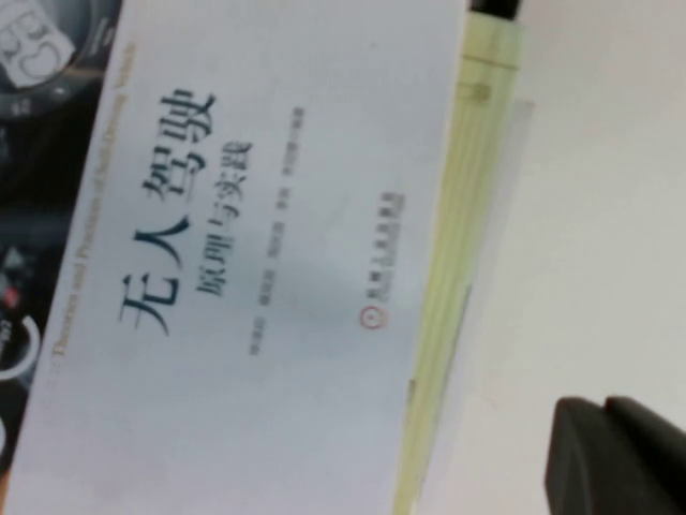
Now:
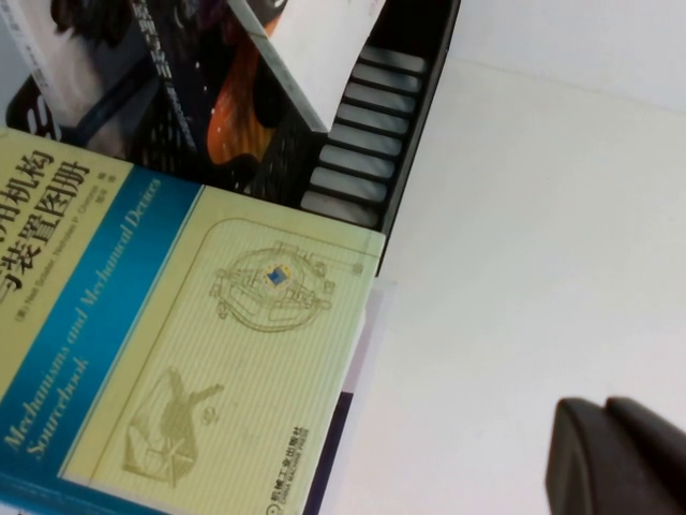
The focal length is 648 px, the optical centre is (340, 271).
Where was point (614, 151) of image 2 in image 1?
out of view
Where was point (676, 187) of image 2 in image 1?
out of view
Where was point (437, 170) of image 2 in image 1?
out of view
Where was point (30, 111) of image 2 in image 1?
out of view
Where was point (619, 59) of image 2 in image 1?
out of view
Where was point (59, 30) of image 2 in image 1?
out of view
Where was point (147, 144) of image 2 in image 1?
out of view
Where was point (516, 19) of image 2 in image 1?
out of view
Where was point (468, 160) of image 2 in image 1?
out of view
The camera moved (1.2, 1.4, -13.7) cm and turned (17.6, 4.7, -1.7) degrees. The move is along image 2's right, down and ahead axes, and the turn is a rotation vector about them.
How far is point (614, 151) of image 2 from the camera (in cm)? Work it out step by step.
Same point in image 1: out of view, so can't triangulate
Estimated depth ≈ 54.0 cm
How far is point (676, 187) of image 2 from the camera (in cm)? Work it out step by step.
Same point in image 1: out of view, so can't triangulate
Estimated depth ≈ 52.7 cm
